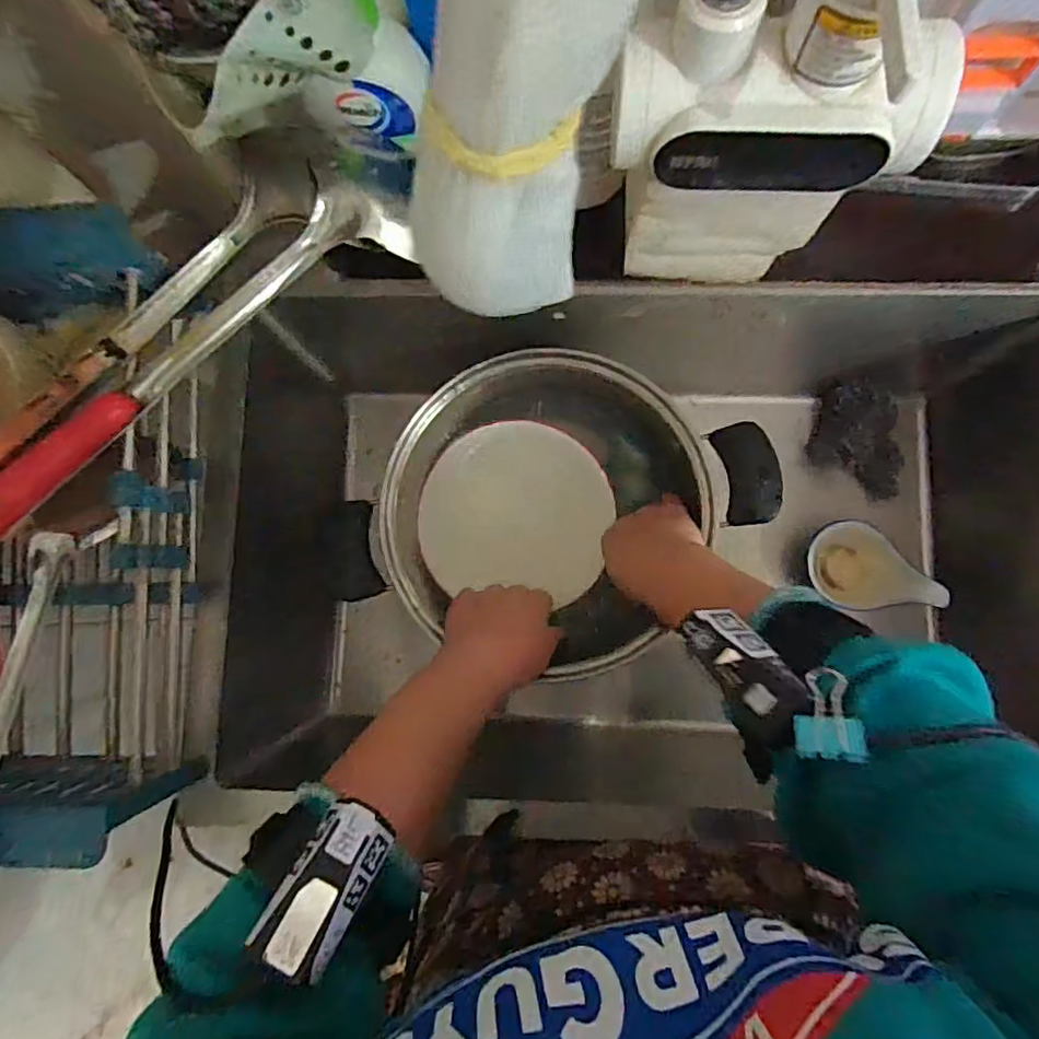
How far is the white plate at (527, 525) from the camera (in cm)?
53.7
